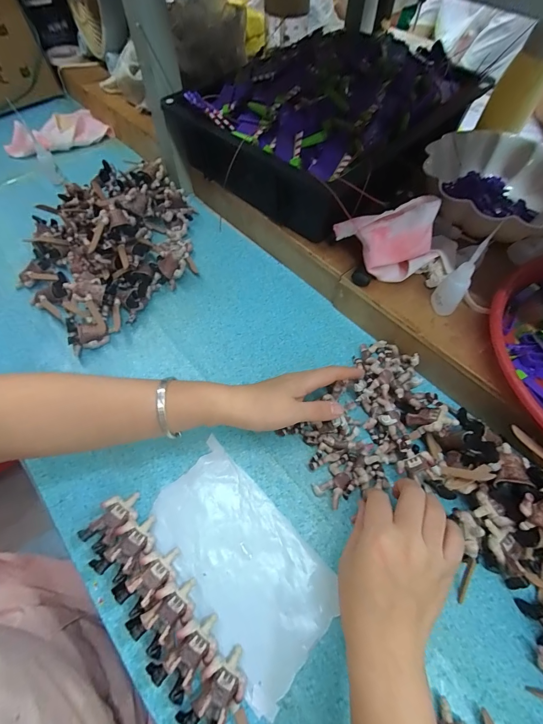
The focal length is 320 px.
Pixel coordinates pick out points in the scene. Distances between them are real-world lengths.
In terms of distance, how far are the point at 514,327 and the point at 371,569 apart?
1.029ft

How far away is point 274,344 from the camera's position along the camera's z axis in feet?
1.420

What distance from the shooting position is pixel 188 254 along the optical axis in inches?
19.73

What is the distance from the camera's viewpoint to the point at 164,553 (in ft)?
1.023

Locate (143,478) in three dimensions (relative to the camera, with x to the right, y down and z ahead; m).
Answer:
(-0.139, 0.126, 0.348)

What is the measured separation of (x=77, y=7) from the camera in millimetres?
599

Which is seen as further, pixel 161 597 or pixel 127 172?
pixel 127 172

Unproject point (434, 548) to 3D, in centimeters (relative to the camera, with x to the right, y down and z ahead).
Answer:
(12.0, 13.7, 23.6)

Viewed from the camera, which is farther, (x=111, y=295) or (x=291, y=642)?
(x=111, y=295)

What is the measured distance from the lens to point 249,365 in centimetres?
41.8

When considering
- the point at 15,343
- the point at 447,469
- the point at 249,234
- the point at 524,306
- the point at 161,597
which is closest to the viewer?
the point at 161,597

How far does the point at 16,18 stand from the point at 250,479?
0.939 metres

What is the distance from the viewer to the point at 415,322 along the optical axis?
38.0 centimetres

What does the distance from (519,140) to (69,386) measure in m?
0.687

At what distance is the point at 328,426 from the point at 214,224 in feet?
1.304

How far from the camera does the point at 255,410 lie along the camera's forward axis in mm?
309

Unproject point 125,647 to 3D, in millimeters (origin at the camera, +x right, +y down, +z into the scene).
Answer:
(-128, 250, 280)

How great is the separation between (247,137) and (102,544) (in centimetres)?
47.9

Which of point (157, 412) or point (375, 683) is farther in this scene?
point (157, 412)

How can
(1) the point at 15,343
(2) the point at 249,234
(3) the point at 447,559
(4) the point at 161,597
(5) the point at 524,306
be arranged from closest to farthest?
1. (3) the point at 447,559
2. (4) the point at 161,597
3. (5) the point at 524,306
4. (1) the point at 15,343
5. (2) the point at 249,234

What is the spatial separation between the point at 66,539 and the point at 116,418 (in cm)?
14.4

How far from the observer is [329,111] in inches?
15.67

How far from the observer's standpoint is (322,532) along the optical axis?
324 mm
